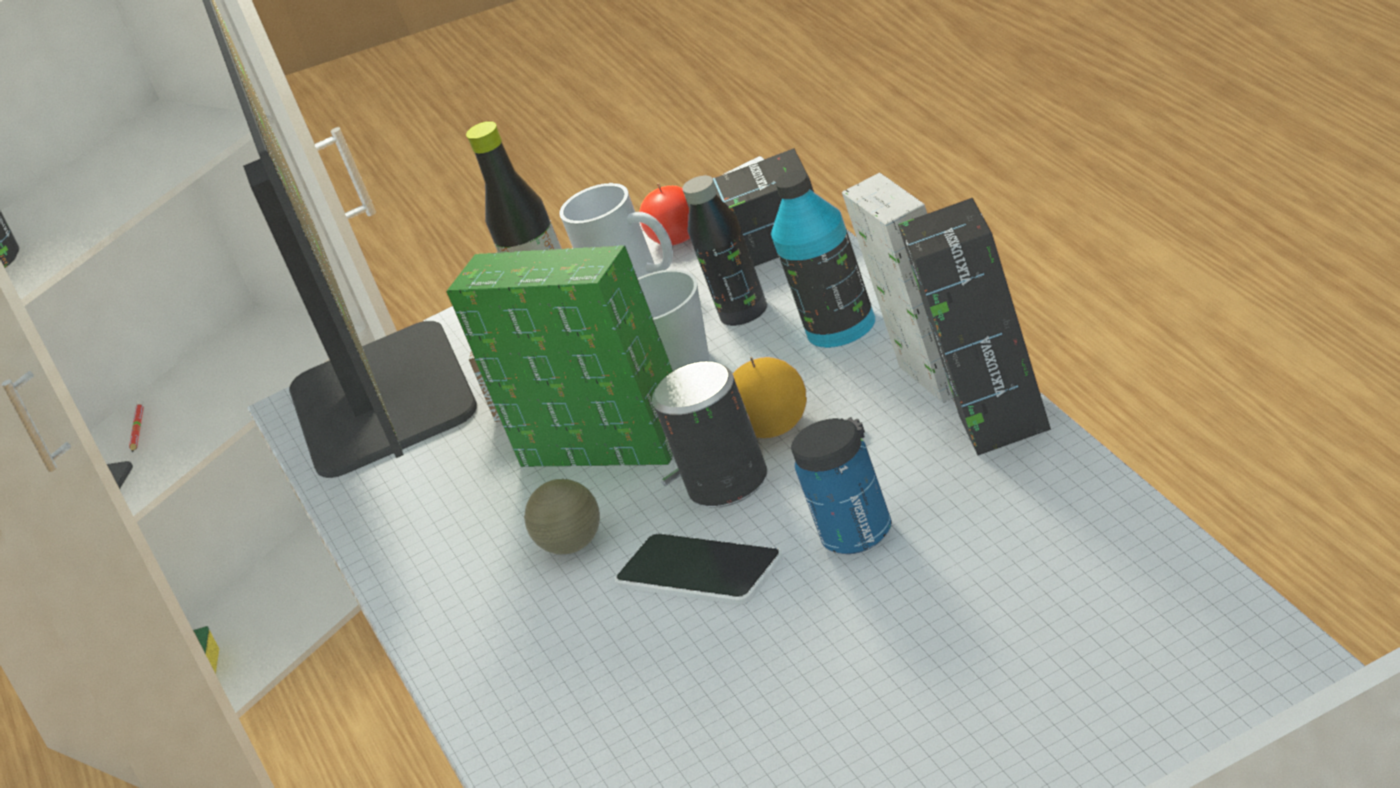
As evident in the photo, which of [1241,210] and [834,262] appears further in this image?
[1241,210]

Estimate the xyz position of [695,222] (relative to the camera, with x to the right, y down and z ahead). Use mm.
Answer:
(-4, -163, 2652)

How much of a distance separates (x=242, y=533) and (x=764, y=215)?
4.263 feet

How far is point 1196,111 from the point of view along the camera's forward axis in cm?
406.6

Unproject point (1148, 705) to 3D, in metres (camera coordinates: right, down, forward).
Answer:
(0.331, 0.230, 2.060)

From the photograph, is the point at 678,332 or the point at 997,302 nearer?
the point at 997,302

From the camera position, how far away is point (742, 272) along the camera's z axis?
8.779ft

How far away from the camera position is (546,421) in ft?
8.40

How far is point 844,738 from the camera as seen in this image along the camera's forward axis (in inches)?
84.17

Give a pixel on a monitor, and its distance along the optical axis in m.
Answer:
[396,360], 2.837 m

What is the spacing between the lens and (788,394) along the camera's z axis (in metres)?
2.48

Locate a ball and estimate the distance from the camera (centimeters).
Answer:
[562,516], 242.3 centimeters

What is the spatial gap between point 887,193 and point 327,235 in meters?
1.27

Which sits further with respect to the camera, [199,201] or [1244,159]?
[1244,159]

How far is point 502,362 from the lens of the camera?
99.86 inches

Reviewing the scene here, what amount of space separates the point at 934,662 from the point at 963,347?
0.973 ft

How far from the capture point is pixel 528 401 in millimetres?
2554

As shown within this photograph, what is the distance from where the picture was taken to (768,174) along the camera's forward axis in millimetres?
2783

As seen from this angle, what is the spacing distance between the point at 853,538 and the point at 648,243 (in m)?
0.67
